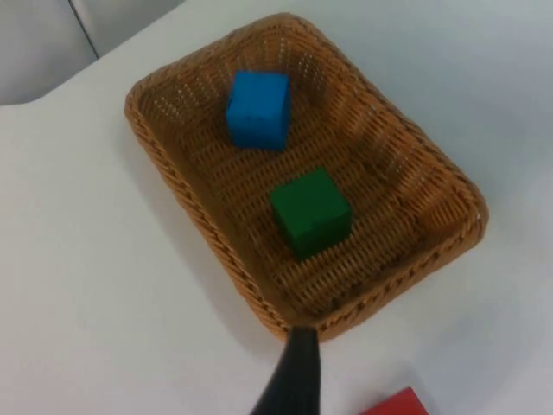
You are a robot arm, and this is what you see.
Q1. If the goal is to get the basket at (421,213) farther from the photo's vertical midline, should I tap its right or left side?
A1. left

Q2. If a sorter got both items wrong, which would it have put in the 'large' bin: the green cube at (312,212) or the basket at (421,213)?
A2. the green cube

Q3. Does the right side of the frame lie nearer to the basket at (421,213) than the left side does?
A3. yes

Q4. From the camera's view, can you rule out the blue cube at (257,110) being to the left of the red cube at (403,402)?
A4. no

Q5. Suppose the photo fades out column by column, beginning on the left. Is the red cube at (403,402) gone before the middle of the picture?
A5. no

